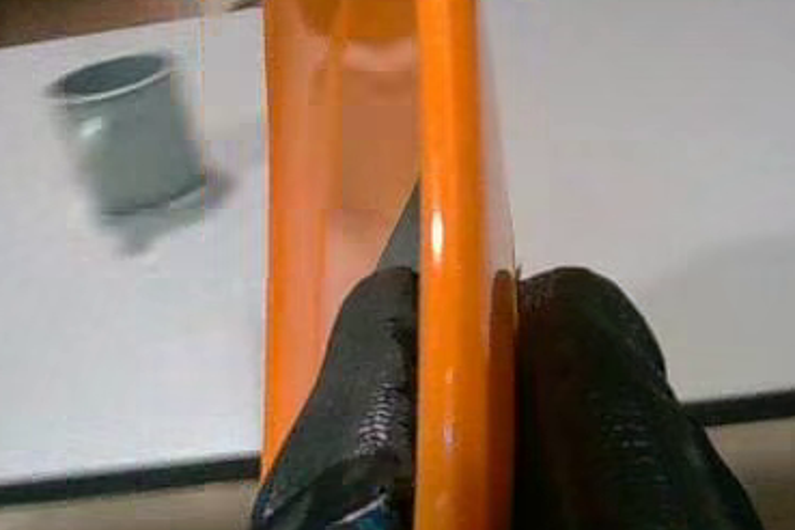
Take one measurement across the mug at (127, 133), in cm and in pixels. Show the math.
Actual size: about 6.4 cm
Endpoints: (77, 150), (183, 116)
Size in pixels = sqrt((183 - 77)^2 + (150 - 116)^2) = 111 px
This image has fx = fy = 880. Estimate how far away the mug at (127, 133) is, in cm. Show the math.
Distance from the camera = focal length * actual size / size in pixels = 880 * 6.4 / 111 = 50.7 cm
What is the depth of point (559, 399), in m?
0.069
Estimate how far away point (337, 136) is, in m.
0.189
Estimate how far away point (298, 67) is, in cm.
20.2
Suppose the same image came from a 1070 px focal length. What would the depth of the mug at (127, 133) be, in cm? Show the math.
Distance from the camera = focal length * actual size / size in pixels = 1070 * 6.4 / 111 = 61.7 cm
